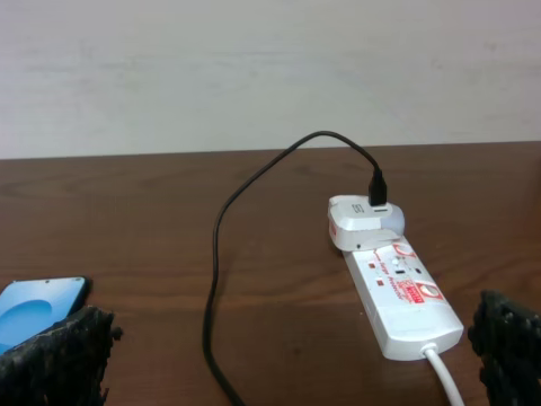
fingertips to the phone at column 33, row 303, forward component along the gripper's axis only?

The axial distance from the jaws to the phone at column 33, row 303 is 17.4 centimeters.

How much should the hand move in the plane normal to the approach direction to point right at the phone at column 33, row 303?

Aligning the claw with the phone at column 33, row 303 in the gripper frame takes 21.3 centimeters left and 13.9 centimeters down.

